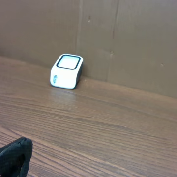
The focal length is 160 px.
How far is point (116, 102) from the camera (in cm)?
51.5
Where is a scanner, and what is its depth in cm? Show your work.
Location: (66, 71)
Edge pixels: (51, 68), (80, 73)
Apparent size = √((80 − 51)² + (73 − 68)²) = 29 px
Actual size ≈ 9.6 cm
Distance from the camera = focal length × actual size ÷ apparent size = 160 × 9.6 ÷ 29 = 53.0 cm
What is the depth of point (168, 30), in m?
0.53
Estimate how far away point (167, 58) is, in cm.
56.2
